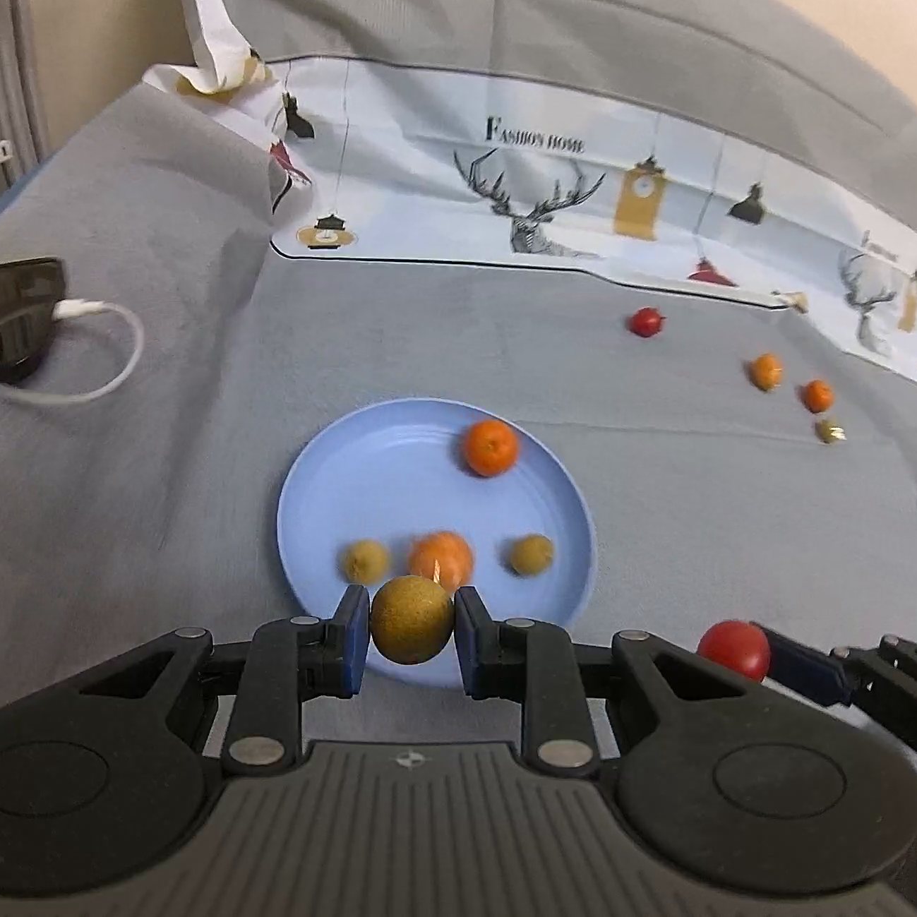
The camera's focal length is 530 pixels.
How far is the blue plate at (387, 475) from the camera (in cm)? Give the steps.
Real size ~ 19.8 cm
Edges: (278, 505), (589, 514)
Size in pixels = sqrt((589 - 278)**2 + (514 - 505)**2) = 311 px
Distance from the camera = focal length * real size / size in pixels = 530 * 19.8 / 311 = 33.7 cm
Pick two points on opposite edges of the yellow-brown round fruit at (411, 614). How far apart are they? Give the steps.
Real size ~ 2.3 cm
Edges: (411, 576), (411, 663)
Size in pixels = 663 - 576 = 87 px
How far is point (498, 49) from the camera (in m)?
0.43
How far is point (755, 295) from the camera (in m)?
0.54
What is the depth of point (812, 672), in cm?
13.9
